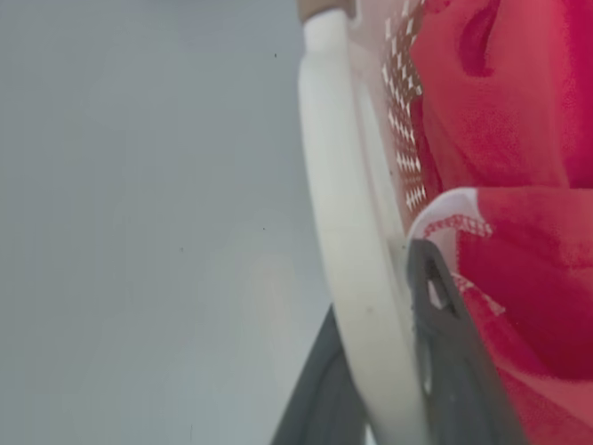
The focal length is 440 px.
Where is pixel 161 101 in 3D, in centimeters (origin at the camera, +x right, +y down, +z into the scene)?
(-7.5, -7.0, 26.7)

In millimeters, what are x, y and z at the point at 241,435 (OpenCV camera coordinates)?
(-31, 127, 283)

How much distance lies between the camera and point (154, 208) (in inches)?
10.92

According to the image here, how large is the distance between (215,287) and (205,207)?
4.7 centimetres

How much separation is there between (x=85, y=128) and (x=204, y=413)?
0.181 m

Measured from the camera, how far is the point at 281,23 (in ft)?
0.801

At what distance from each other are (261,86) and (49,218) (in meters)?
0.148

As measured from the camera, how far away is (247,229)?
0.267 metres

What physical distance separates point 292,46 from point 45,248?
18.8 centimetres

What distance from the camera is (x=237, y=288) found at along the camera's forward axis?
0.273 meters

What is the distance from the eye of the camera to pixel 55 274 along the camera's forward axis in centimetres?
29.6

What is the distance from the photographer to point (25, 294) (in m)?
0.302

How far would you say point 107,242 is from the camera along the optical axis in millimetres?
286

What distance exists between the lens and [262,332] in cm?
27.2

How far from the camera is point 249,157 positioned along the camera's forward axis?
260mm

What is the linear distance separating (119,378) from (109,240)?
83 mm

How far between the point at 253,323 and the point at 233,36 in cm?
16.5

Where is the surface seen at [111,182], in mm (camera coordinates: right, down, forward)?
(-104, -24, 281)
